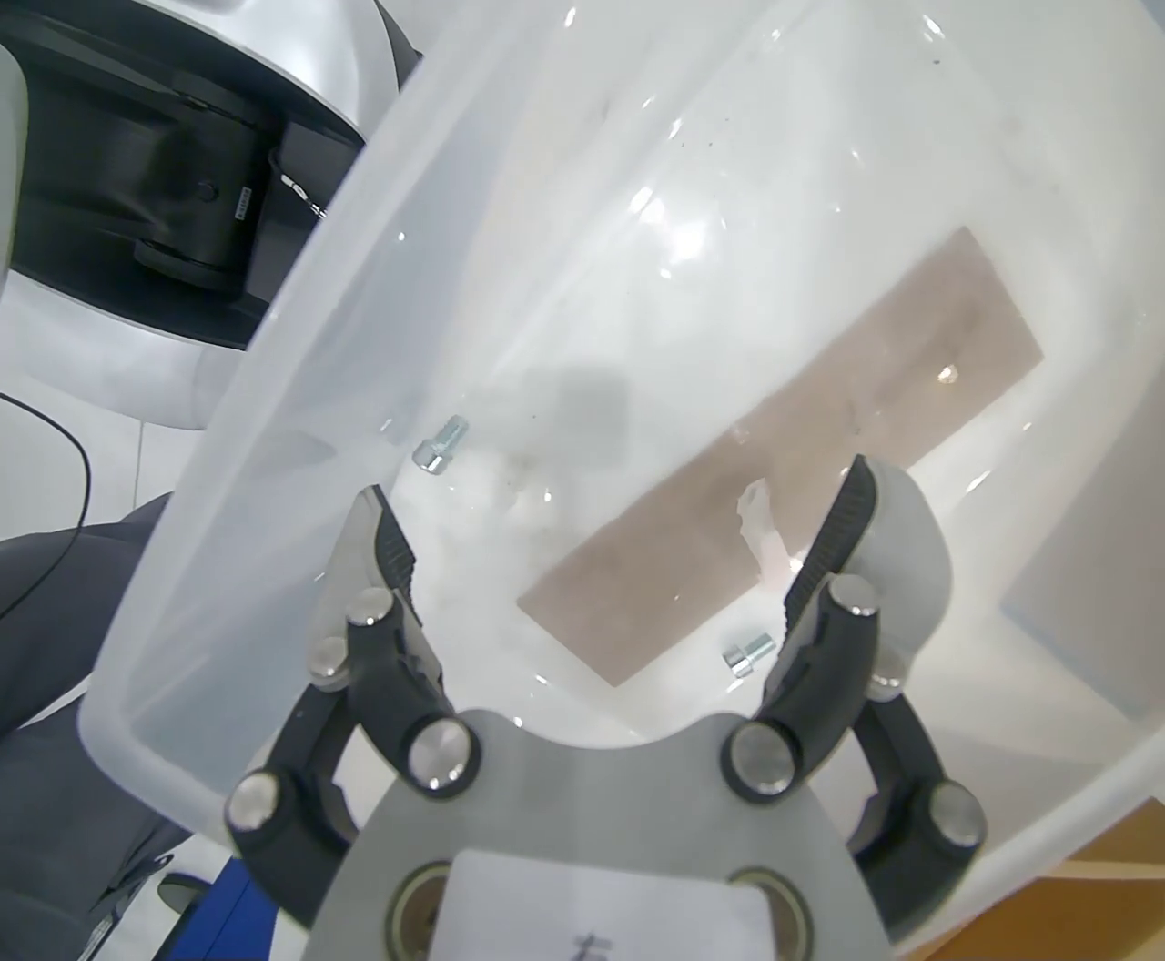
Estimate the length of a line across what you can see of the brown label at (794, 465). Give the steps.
True size ~ 21.5 cm
Endpoints: (571, 651), (1005, 290)
Size in pixels = sqrt((1005 - 571)**2 + (651 - 290)**2) = 565 px
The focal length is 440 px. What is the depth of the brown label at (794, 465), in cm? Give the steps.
Depth = focal length * true size / size in pixels = 440 * 21.5 / 565 = 16.7 cm
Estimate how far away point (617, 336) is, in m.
0.15
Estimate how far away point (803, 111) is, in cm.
13.2
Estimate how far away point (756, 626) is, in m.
0.19
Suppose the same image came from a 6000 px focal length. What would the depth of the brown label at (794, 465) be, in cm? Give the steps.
Depth = focal length * true size / size in pixels = 6000 * 21.5 / 565 = 228.3 cm
